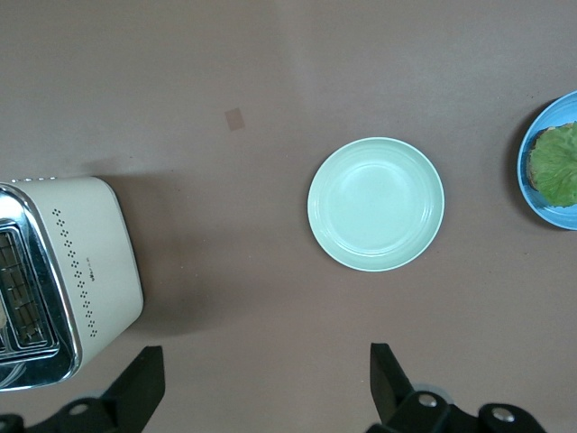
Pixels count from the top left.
Moving the mint-green plate at (375, 194) toward the toaster: up or down, as seen in the picture?
Answer:
down
Which side of the image should the toaster move toward to become horizontally centred?
Answer:
right
Please indicate whether the robot's gripper is to the left or right of the mint-green plate at (375, 194) in the image.
Answer:
left
Quick check: if the gripper pushes 20cm straight ahead, do the fingertips go beyond the mint-green plate at (375, 194)? (Y/N)
Answer:
N
If the gripper moves 50cm straight forward, do its fingertips overshoot the position level with the toaster? (Y/N)
Answer:
Y
